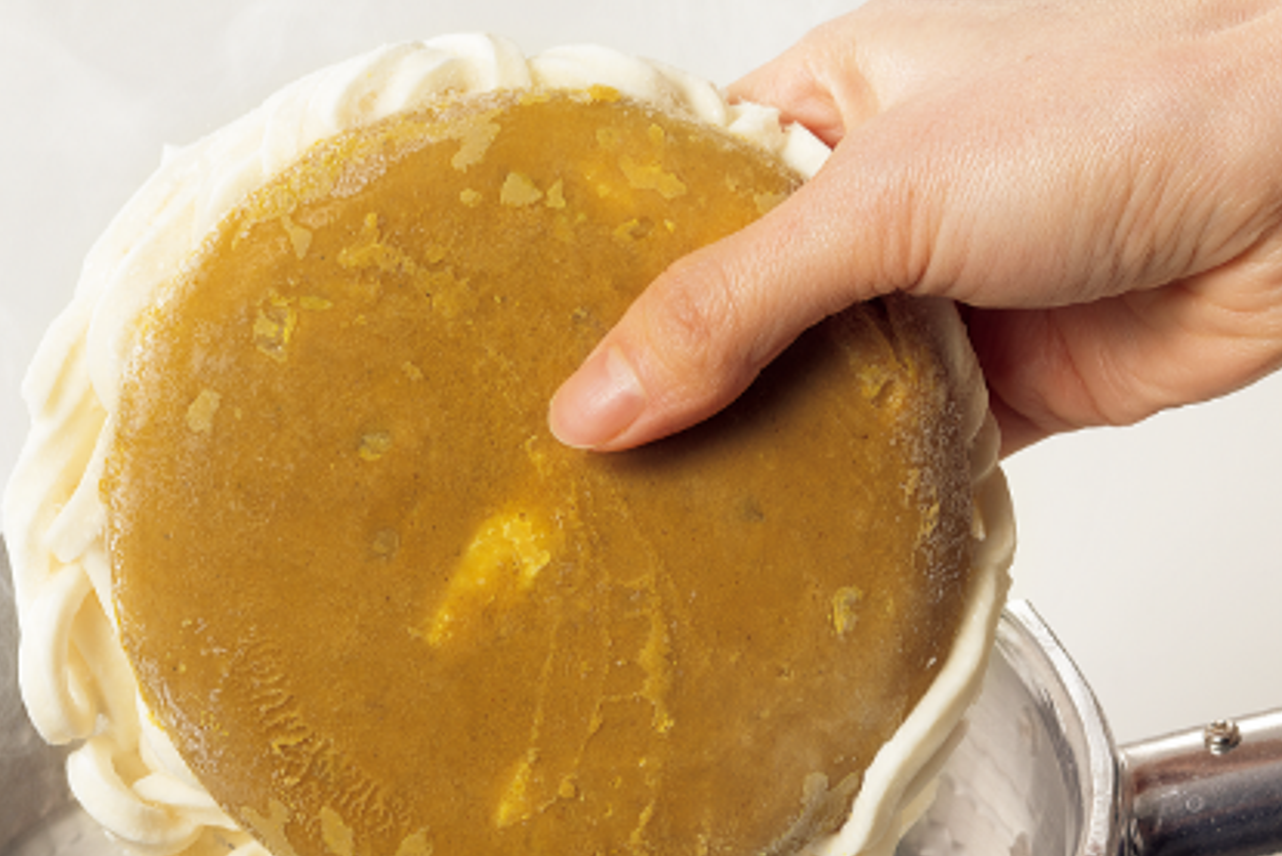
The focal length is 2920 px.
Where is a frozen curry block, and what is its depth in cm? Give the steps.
Location: (511, 557)
Endpoints: (183, 273), (857, 792)
Span in the image = √((857 - 183)² + (792 - 273)²) = 851 px
Physical span ≈ 12.8 cm
Distance from the camera = focal length · physical span / span in the image = 2920 · 12.8 / 851 = 43.9 cm
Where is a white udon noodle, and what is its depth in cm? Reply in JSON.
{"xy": [143, 749], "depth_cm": 47.6}
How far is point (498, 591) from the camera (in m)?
0.438
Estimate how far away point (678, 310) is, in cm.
42.3
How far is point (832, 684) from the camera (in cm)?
44.5
